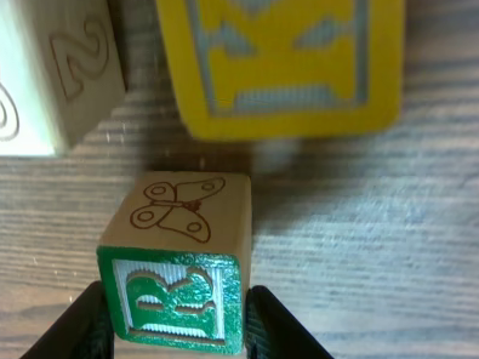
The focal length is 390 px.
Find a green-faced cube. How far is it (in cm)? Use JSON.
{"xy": [175, 246], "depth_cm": 7.8}
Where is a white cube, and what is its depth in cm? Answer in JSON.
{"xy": [5, 41], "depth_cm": 6.4}
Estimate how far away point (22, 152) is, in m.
0.075
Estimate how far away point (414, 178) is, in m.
0.088
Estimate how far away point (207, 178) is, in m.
0.100
